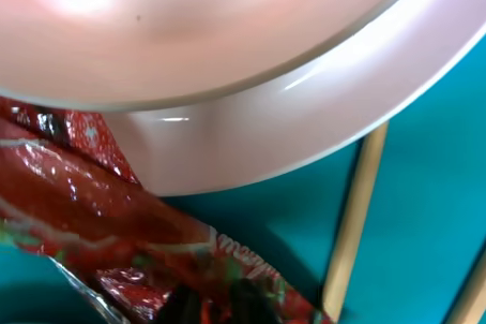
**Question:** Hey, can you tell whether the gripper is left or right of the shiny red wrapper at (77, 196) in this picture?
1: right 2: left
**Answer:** 1

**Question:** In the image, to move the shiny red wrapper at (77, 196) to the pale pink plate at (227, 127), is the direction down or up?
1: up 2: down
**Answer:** 1

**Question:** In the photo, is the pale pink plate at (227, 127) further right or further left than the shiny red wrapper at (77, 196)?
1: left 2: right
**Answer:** 2

